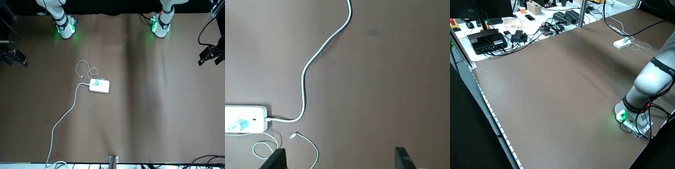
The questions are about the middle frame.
The depth at the power strip at (238, 120) is 638 millimetres.
Of the spot at pixel (330, 9) and the spot at pixel (402, 150), the more remote from the camera is the spot at pixel (330, 9).
The camera sees the spot at pixel (266, 105) at a depth of 653 millimetres.
Measured from the camera, the farther of the spot at pixel (449, 34) and the spot at pixel (301, 164) is the spot at pixel (301, 164).
In the real scene, the spot at pixel (301, 164) and the power strip at (238, 120) are separated by 259 millimetres, point to point.
From the lens, the spot at pixel (403, 59) is about 590 millimetres away.
The camera is separated from the spot at pixel (317, 32) by 611 millimetres.
